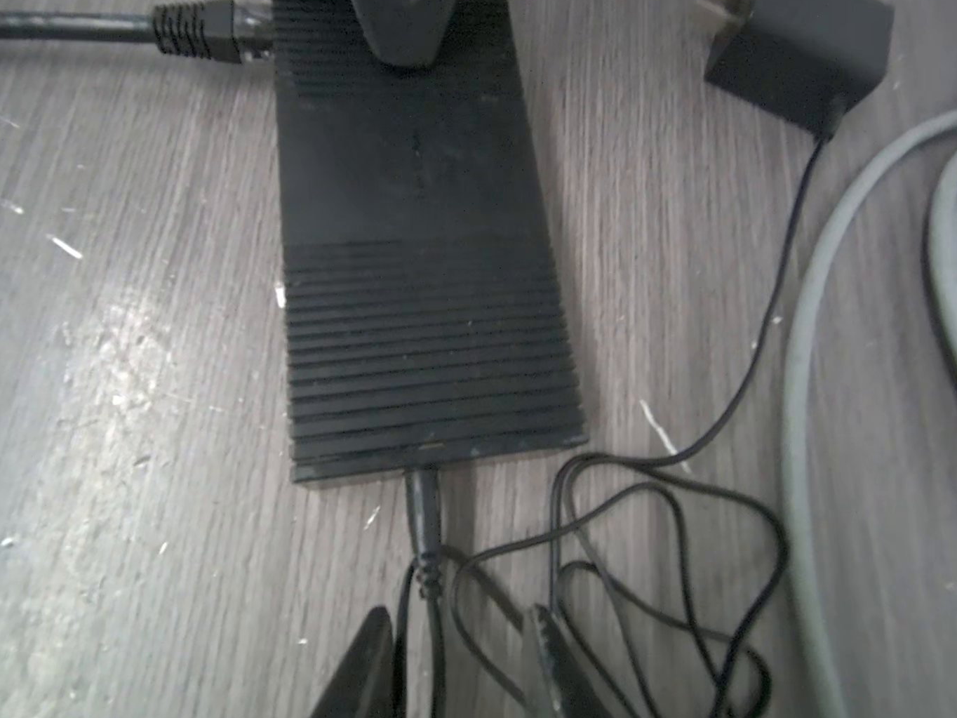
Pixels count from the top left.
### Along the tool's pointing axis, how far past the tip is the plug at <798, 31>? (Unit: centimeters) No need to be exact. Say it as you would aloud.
twelve centimetres

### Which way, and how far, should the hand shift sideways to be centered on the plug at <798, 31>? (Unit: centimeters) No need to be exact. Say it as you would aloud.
eleven centimetres to the right

